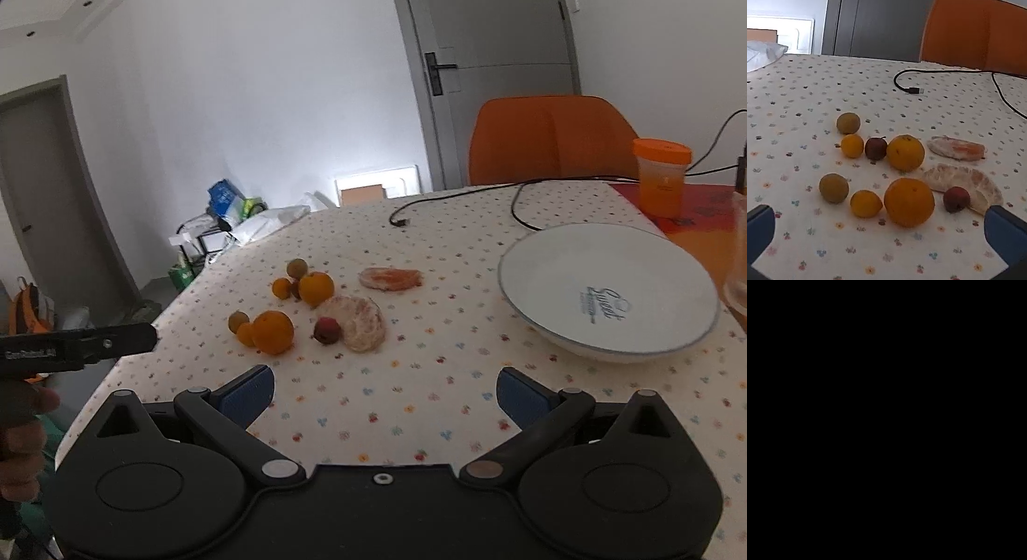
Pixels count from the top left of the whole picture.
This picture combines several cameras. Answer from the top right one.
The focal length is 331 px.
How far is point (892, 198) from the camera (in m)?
0.27
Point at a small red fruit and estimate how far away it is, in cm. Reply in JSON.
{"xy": [956, 198], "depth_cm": 30.0}
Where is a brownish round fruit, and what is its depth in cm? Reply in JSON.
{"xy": [834, 187], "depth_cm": 28.3}
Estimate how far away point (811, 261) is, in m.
0.23
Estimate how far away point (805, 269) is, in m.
0.22
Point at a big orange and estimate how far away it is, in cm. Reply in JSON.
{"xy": [909, 202], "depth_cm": 26.8}
